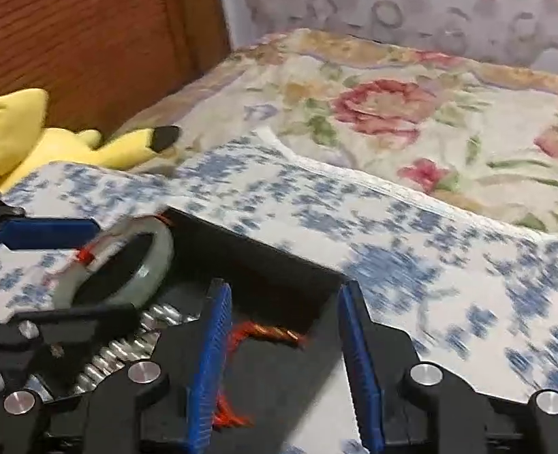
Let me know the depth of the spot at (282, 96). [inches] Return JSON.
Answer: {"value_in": 41.7}
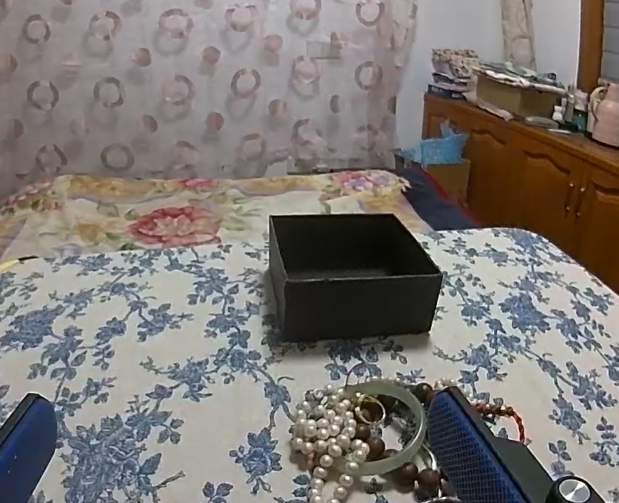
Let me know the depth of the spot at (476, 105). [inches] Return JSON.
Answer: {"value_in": 78.7}
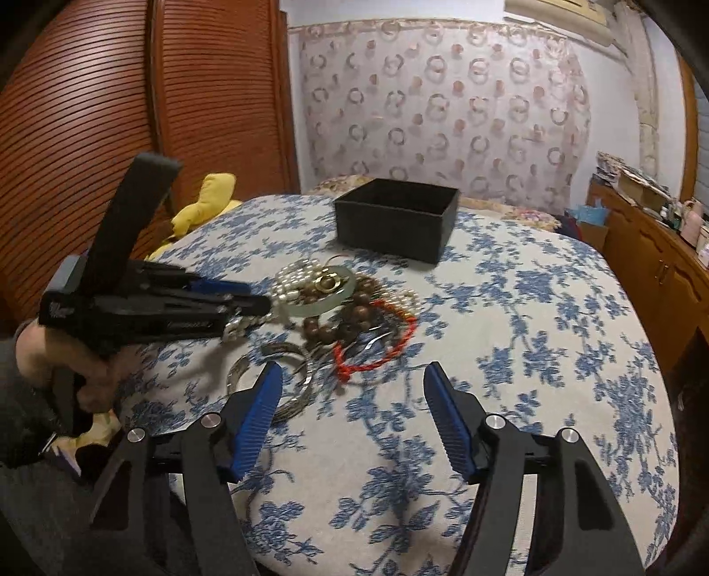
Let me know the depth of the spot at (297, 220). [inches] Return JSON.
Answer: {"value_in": 16.1}
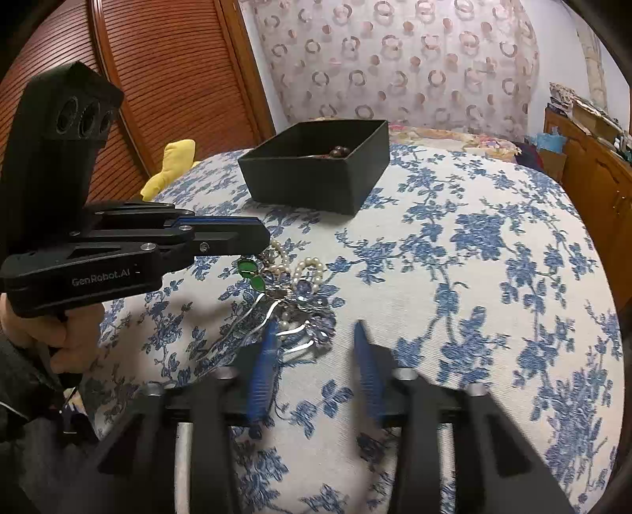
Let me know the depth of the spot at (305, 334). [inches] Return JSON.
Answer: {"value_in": 5.8}
